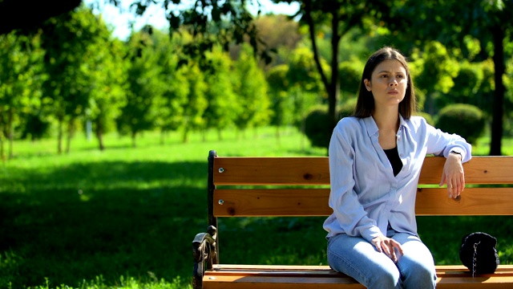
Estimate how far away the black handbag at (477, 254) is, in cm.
308.2
